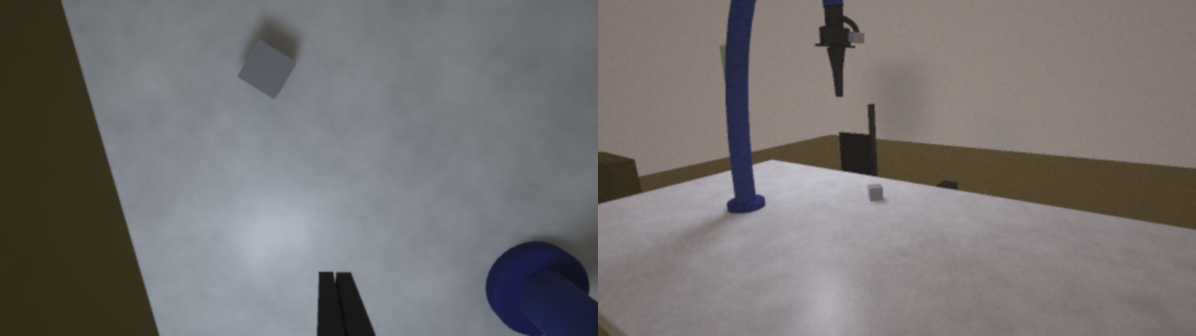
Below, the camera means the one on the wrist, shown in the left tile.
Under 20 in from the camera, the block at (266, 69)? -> yes
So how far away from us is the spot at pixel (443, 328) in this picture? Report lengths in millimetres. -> Maybe 422 mm.
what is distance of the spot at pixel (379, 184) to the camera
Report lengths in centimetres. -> Somewhere near 39.3 cm.
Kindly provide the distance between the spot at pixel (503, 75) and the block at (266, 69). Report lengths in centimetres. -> About 21.1 cm apart.
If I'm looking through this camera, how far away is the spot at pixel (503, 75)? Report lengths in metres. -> The camera is 0.374 m from the spot at pixel (503, 75).
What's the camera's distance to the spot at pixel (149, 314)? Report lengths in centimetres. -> The depth is 133.3 cm.
